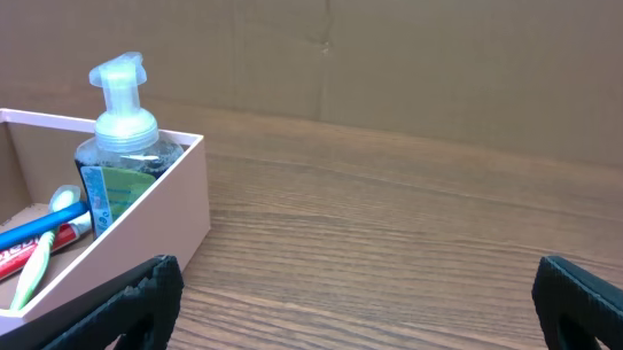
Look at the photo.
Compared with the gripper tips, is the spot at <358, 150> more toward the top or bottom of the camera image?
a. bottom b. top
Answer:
b
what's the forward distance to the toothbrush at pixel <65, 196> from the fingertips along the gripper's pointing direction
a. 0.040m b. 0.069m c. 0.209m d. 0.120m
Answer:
c
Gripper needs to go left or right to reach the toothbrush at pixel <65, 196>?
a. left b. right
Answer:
a
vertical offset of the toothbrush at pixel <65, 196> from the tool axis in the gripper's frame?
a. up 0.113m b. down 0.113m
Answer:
b
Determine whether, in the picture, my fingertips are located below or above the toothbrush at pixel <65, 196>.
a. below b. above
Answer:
a
